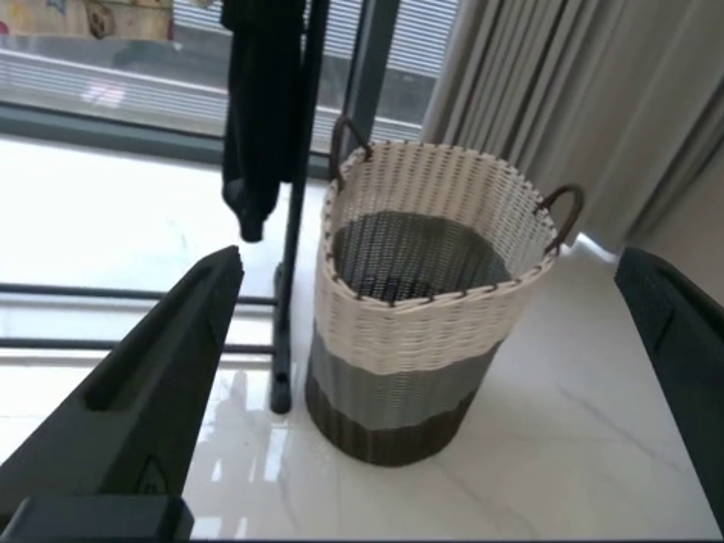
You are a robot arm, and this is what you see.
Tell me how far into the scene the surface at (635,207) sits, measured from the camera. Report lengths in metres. About 1.58 metres.
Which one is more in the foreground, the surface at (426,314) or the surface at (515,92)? The surface at (426,314).
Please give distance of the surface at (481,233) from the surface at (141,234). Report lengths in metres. About 0.81 metres.
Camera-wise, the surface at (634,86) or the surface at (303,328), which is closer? The surface at (303,328).
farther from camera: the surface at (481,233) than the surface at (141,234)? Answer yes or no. No.
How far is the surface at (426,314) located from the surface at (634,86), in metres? About 1.19 metres.
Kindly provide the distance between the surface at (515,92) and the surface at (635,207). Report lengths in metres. About 0.60 metres.
